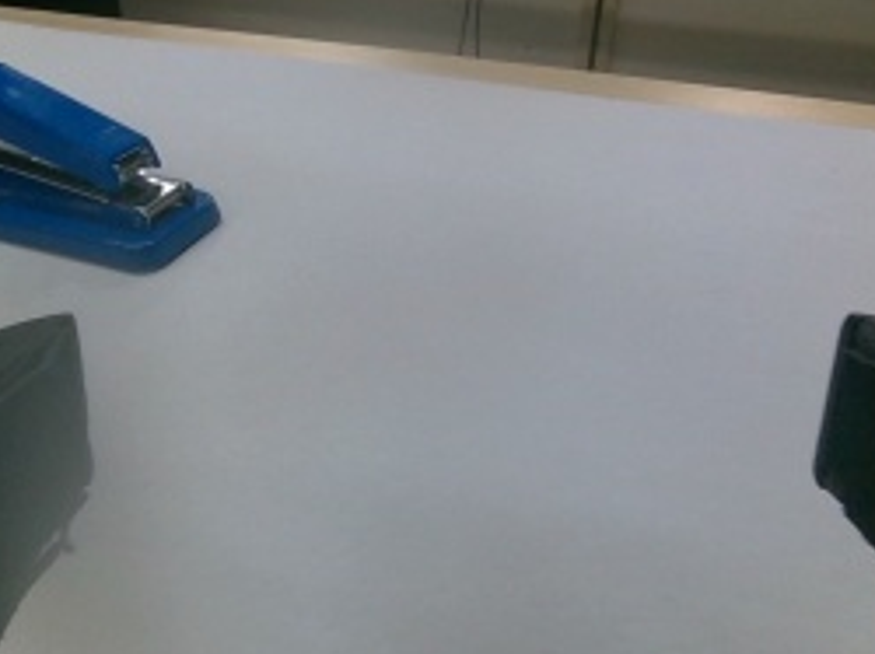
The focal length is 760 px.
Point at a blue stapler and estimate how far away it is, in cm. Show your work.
Pixel: (40, 176)
Edges: (32, 247), (68, 101)
Size in the image = sqrt((68 - 32)**2 + (247 - 101)**2) = 150 px
Physical size ~ 5.7 cm
Distance = focal length * physical size / size in the image = 760 * 5.7 / 150 = 28.9 cm
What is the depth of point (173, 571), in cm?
17.3
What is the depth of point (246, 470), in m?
0.197
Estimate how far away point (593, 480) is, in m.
0.192
